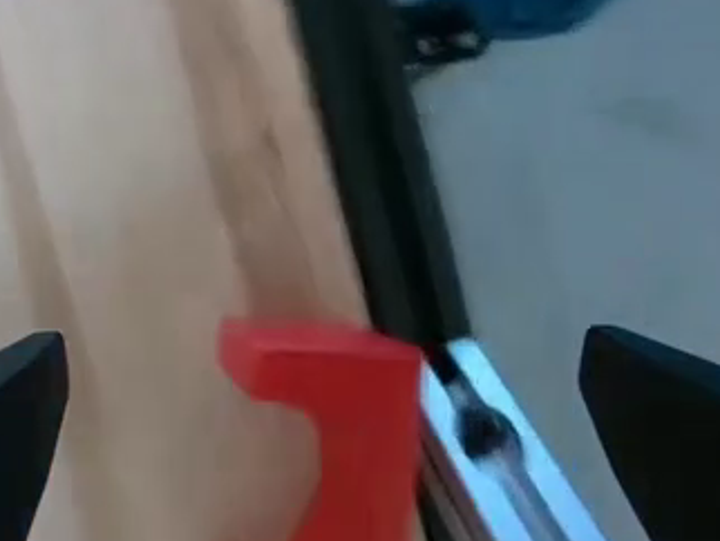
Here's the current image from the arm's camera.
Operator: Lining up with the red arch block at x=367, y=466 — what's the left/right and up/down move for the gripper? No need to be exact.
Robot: right: 0.01 m, down: 0.04 m
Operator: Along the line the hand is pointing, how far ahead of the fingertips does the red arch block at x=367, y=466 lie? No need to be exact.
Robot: ~0.02 m
